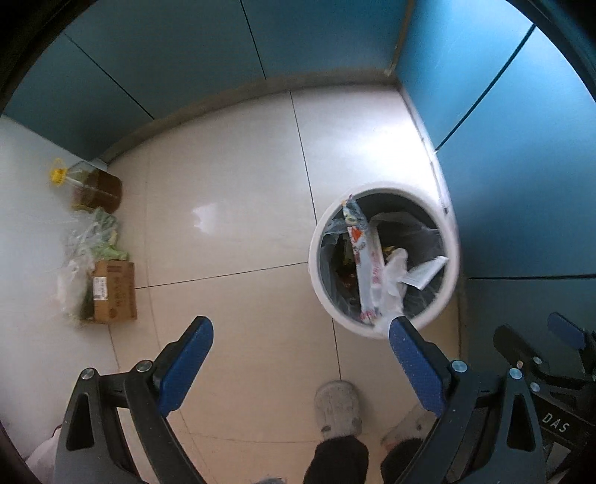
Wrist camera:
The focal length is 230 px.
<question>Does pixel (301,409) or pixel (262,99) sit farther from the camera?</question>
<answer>Pixel (262,99).</answer>
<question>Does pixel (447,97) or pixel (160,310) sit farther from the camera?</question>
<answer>Pixel (160,310).</answer>
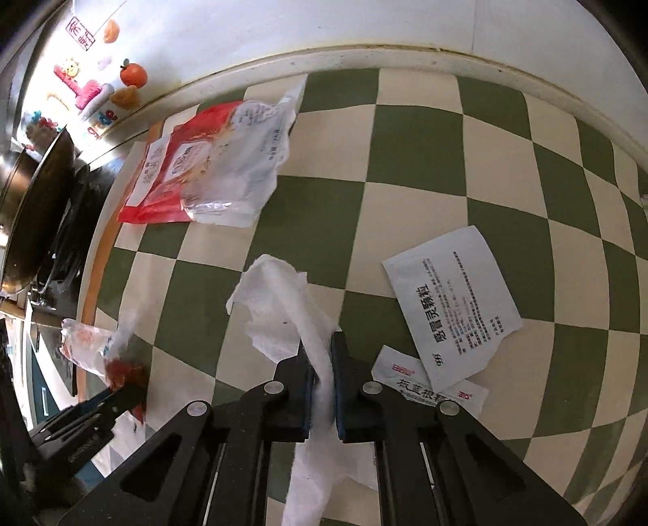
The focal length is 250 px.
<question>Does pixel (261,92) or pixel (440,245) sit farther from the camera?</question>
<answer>Pixel (261,92).</answer>
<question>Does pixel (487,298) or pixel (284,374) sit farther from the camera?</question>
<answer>Pixel (487,298).</answer>
